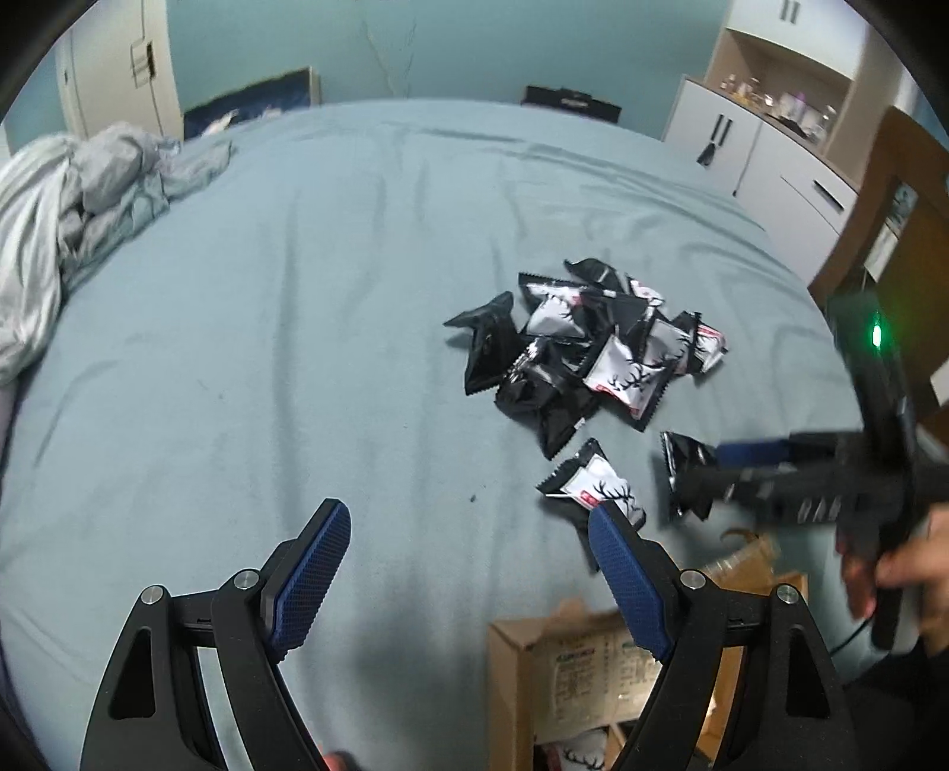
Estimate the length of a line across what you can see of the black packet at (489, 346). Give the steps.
True size ≈ 5.2 cm
Endpoints: (477, 307), (500, 380)
Size in the image = √((500 - 477)² + (380 - 307)²) = 77 px
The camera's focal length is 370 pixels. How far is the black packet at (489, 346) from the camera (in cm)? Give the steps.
Depth = focal length × true size / size in the image = 370 × 5.2 / 77 = 25.0 cm
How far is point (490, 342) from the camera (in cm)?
23.7
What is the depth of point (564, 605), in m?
0.118
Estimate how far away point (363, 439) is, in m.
0.221
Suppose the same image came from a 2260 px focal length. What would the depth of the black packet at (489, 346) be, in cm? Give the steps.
Depth = focal length × true size / size in the image = 2260 × 5.2 / 77 = 152.6 cm
